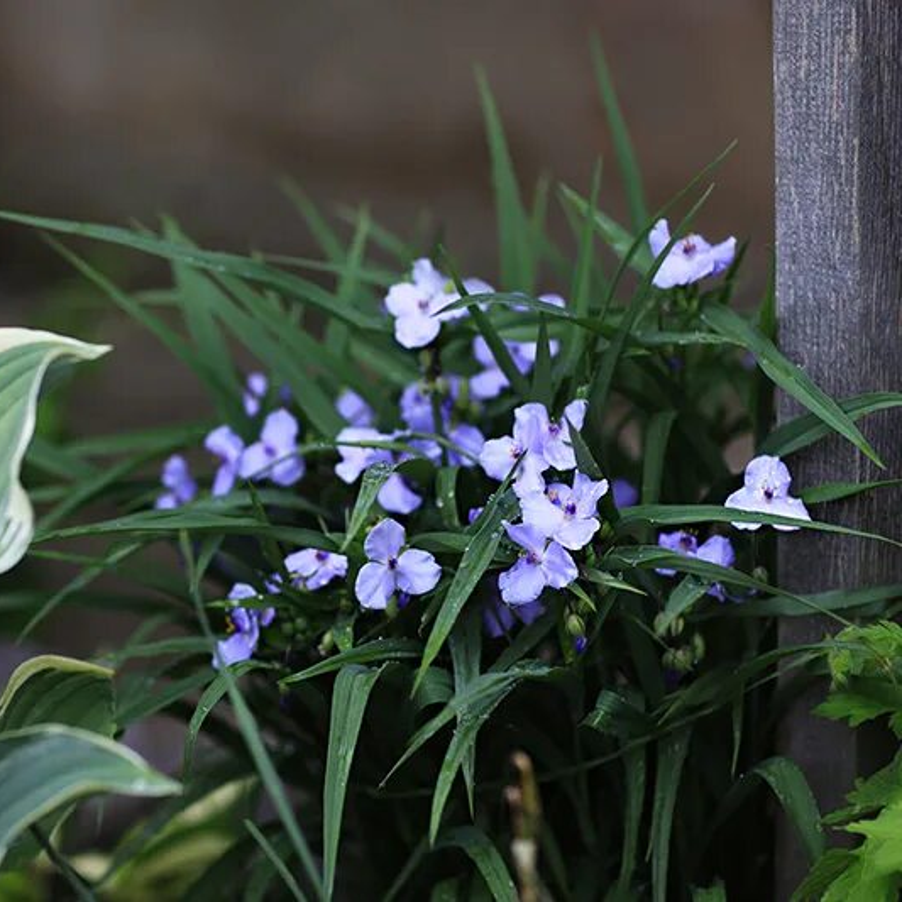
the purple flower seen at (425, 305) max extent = 5 cm
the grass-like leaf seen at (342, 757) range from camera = 120 cm
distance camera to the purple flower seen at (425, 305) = 136 cm
